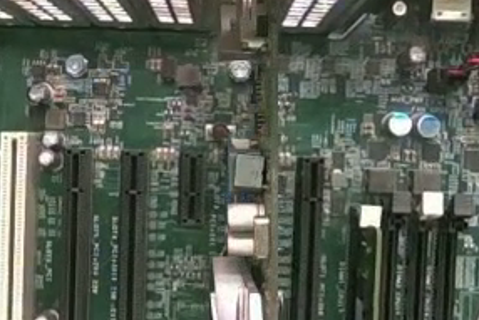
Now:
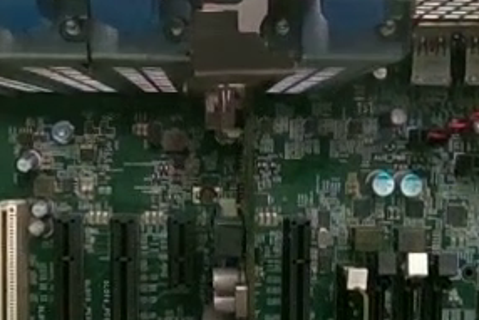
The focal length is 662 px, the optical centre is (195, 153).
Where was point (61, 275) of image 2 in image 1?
[69, 208]
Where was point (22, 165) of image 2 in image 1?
[34, 95]
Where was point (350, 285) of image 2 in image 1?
[363, 223]
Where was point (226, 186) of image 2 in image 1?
[240, 124]
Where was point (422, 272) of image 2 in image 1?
[438, 212]
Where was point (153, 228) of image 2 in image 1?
[164, 164]
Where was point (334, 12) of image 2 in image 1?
out of view
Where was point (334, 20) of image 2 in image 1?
out of view
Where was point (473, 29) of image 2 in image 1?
out of view
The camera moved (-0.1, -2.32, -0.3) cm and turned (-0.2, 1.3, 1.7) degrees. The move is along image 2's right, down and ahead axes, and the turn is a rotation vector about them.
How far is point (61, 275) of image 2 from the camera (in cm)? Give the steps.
Same point in image 1: (69, 208)
Lens distortion: small
Without the rotation = (69, 208) rotated by (0.2, -1.3, -1.7) degrees = (55, 210)
Disparity in y = 210 - 275 = -65 px
Pixels from centre = 210 - 153 = 57 px
Depth = (focal length · move down - pixels from centre · move ahead) / disparity = (662 · (-2.32) - 57 · (-0.3)) / (-65) = (-1535.84 - (-17.1)) / (-65) = -1518.74 / (-65) = 23.4 cm
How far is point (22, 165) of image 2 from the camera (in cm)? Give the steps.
Same point in image 1: (34, 95)
Lens distortion: small
Without the rotation = (34, 95) rotated by (0.2, -1.3, -1.7) degrees = (16, 97)
Disparity in y = 97 - 165 = -68 px
Pixels from centre = 97 - 153 = -56 px
Depth = (focal length · move down - pixels from centre · move ahead) / disparity = (662 · (-2.32) - (-56) · (-0.3)) / (-68) = (-1535.84 - 16.8) / (-68) = -1552.64 / (-68) = 22.8 cm
